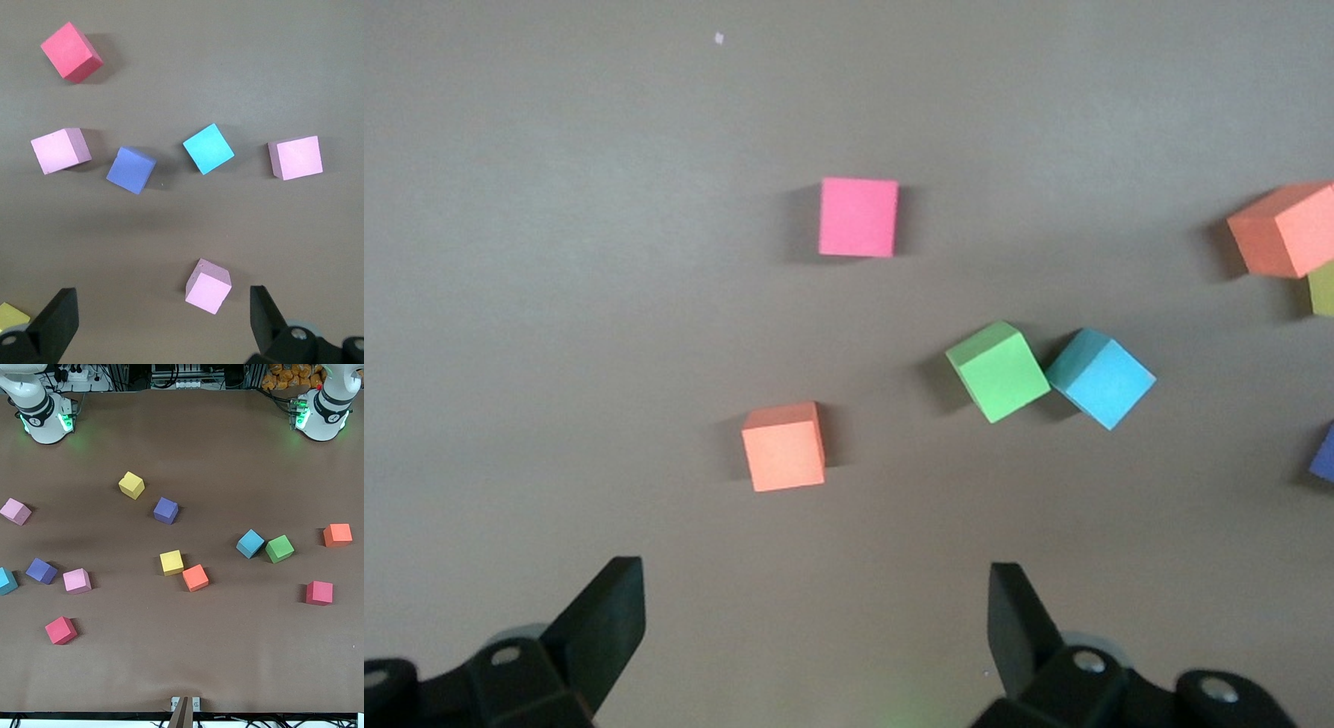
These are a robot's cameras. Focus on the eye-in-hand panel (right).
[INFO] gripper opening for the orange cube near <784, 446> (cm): 6.7
